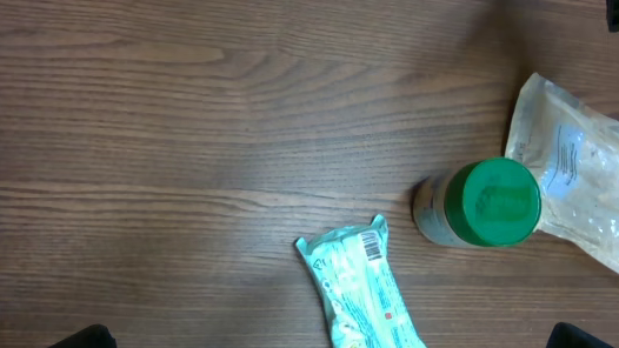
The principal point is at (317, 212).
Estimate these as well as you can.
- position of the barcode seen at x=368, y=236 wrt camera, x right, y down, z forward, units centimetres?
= [4.3, 2.0, 32.1]
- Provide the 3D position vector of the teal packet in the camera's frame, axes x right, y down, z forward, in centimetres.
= [4.9, 10.4, 30.9]
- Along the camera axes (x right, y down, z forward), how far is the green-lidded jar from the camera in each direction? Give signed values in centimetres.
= [11.4, -0.4, 27.3]
